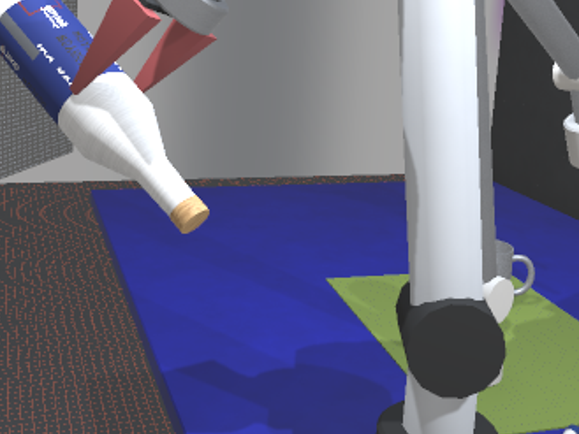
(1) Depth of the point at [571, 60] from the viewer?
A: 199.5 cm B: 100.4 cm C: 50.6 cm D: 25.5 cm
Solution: B
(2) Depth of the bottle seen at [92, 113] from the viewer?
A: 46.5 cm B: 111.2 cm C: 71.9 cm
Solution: C
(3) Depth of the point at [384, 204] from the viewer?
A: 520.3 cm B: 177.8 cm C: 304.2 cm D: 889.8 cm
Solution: B
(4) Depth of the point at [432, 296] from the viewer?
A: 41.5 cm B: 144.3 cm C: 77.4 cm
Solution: C
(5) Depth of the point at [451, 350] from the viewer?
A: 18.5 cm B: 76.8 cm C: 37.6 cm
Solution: B
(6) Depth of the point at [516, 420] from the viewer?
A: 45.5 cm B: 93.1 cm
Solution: B
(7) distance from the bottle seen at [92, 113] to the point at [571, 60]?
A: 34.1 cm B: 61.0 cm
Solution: B
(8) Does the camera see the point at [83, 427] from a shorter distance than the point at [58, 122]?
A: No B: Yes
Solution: A
